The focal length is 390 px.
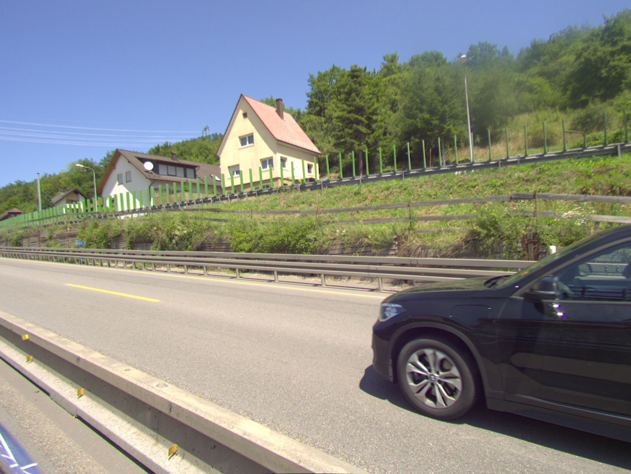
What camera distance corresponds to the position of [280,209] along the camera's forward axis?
1913 centimetres

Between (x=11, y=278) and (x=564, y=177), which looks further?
(x=11, y=278)

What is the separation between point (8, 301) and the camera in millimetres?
9780

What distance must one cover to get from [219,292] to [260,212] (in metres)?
6.33

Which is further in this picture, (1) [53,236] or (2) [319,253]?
(1) [53,236]

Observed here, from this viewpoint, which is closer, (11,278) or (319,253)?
(319,253)

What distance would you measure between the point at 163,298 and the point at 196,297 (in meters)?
0.84

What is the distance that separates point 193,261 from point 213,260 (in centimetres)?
133

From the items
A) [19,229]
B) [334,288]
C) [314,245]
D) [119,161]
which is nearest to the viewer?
[334,288]

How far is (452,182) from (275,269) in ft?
28.5

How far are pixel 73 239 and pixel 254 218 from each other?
659 inches

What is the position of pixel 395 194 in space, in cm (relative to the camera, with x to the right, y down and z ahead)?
(345, -176, 1708)

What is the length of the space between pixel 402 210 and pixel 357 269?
554cm

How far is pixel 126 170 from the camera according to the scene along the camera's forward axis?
48967 mm

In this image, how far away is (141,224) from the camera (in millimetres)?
24036

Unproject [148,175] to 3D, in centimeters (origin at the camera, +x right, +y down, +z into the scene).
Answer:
(-1978, -699, 4614)

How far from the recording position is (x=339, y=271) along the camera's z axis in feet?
36.8

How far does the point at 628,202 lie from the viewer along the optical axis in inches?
448

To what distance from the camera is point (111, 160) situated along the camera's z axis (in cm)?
4943

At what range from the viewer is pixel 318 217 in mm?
14732

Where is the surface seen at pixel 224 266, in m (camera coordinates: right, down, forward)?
(-3.32, 1.03, 14.38)

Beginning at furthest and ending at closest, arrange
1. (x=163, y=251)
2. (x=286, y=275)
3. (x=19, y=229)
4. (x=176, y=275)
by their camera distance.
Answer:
(x=19, y=229) → (x=163, y=251) → (x=176, y=275) → (x=286, y=275)

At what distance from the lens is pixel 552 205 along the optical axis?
12041 millimetres
